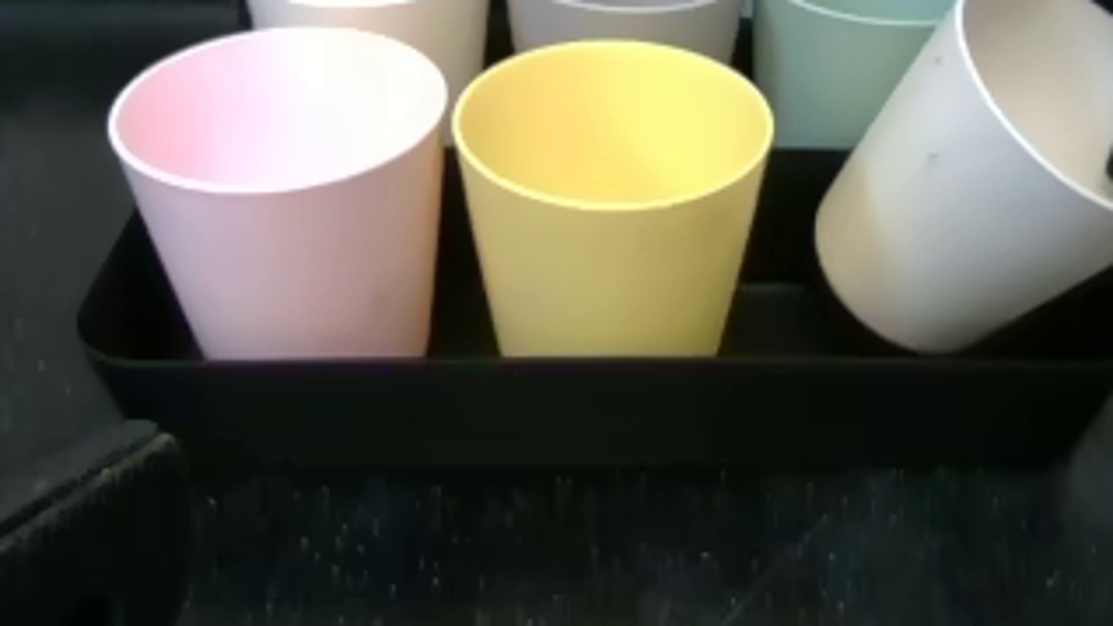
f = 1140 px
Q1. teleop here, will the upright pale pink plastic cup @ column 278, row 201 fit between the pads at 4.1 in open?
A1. yes

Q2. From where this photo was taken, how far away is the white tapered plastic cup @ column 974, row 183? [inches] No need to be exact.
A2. Maybe 10 in.

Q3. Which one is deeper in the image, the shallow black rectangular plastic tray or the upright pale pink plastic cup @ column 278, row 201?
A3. I'd go with the shallow black rectangular plastic tray.

